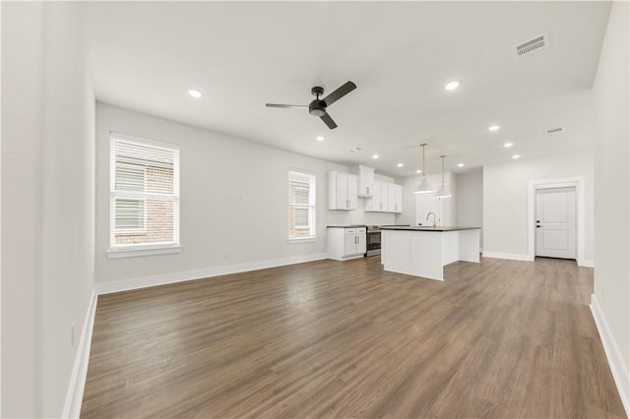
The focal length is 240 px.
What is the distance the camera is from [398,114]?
12.6 feet

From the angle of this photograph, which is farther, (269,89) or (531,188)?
(531,188)

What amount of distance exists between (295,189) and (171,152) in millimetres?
2905

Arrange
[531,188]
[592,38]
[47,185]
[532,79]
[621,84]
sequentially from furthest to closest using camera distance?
[531,188] > [532,79] > [592,38] > [621,84] > [47,185]

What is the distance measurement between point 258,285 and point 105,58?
340 cm

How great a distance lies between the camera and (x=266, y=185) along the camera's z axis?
5508mm

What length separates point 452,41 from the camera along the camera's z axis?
225 centimetres

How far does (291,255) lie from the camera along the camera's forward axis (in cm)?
599

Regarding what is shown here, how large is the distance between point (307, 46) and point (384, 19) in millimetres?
724

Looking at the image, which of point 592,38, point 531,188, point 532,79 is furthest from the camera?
point 531,188

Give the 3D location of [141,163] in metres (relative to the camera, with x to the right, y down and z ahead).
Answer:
(-2.81, -0.74, 3.94)

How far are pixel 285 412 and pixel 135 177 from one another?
13.2ft

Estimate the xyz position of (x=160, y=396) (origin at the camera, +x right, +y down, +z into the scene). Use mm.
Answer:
(-973, 1185, 1536)

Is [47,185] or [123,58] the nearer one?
[47,185]

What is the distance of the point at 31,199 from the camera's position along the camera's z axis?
0.83 m

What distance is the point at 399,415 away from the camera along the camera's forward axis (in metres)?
1.39

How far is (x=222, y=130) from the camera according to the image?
4574 mm

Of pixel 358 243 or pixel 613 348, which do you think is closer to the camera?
pixel 613 348

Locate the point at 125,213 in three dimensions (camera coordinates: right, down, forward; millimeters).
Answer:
(-2930, 69, 3760)

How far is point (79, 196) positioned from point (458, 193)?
33.1 ft

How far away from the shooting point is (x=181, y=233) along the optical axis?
14.0 ft

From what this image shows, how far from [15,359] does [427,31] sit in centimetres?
310

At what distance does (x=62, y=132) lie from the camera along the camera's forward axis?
1.33 meters
